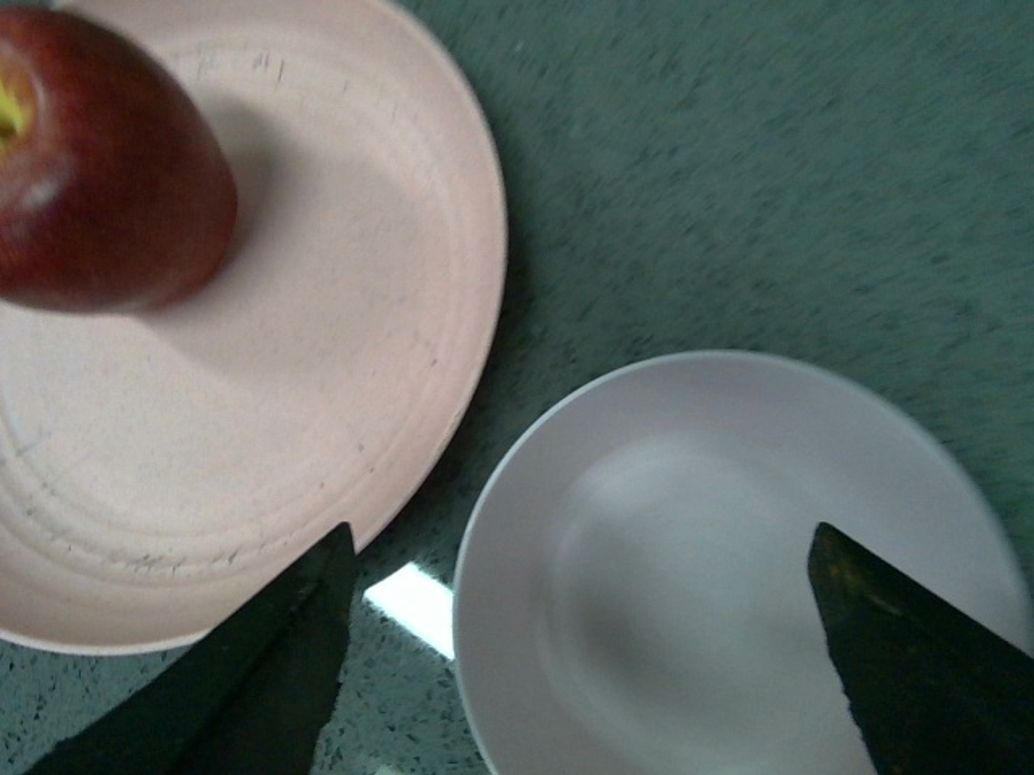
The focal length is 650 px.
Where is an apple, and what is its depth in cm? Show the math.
Location: (117, 178)
Edge pixels: (118, 34), (118, 310)
Span in pixels = 310 − 34 = 276 px
Physical span ≈ 7.6 cm
Depth = focal length × physical span ÷ span in pixels = 650 × 7.6 ÷ 276 = 17.9 cm
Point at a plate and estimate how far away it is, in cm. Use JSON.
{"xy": [637, 625], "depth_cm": 18.3}
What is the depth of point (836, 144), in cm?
20.9
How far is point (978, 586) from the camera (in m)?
0.136
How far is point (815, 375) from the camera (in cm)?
14.9
